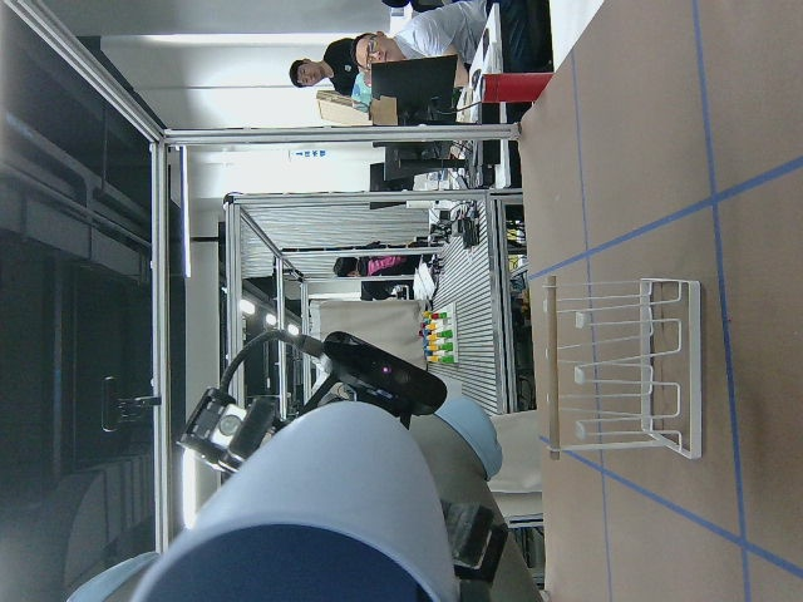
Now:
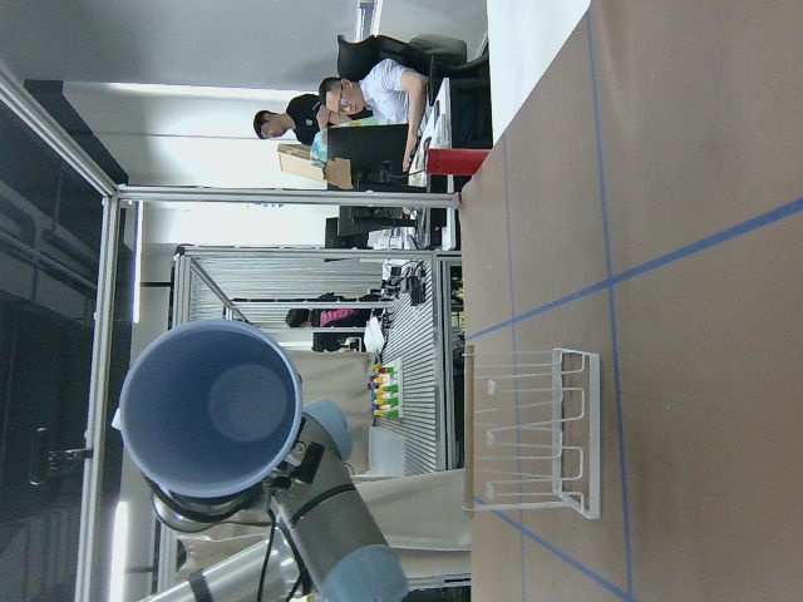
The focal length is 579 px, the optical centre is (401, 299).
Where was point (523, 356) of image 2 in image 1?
[601, 290]
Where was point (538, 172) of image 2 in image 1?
[619, 84]
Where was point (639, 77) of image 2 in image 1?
out of view
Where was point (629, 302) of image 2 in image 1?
[741, 219]
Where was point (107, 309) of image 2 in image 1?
[163, 261]
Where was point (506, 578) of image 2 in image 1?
[582, 520]
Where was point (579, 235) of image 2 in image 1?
[673, 149]
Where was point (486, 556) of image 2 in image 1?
[560, 497]
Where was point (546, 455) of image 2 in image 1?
[634, 393]
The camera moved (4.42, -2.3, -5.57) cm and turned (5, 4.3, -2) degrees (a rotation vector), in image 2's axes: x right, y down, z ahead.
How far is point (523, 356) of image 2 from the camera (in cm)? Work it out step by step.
Same point in image 1: (601, 290)
Lens distortion: small
Corrected for the turn = (601, 290) rotated by (-5, -4.3, 2) degrees = (553, 346)
Disparity in x = 553 - 523 = 30 px
Pixels from centre = 553 - 401 = 152 px
Depth = (focal length * move right - pixels from centre * move ahead) / disparity = (579 * 4.42 - 152 * (-5.57)) / 30 = (2559.18 - (-846.64)) / 30 = 3405.82 / 30 = 113.5 cm
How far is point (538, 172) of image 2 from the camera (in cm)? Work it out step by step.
Same point in image 1: (619, 84)
Lens distortion: small
Corrected for the turn = (619, 84) rotated by (-5, -4.3, 2) degrees = (572, 151)
Disparity in x = 572 - 538 = 34 px
Pixels from centre = 572 - 401 = 171 px
Depth = (focal length * move right - pixels from centre * move ahead) / disparity = (579 * 4.42 - 171 * (-5.57)) / 34 = (2559.18 - (-952.47)) / 34 = 3511.65 / 34 = 103.3 cm
